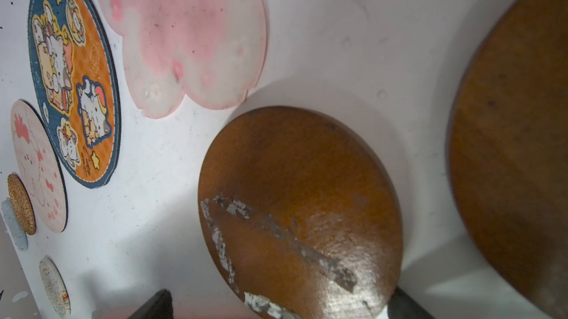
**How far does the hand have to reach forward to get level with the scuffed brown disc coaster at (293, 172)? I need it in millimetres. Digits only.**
25

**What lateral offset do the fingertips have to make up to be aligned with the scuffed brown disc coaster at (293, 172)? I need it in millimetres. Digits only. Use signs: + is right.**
6

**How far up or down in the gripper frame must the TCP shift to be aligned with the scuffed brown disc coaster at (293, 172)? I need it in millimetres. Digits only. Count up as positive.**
46

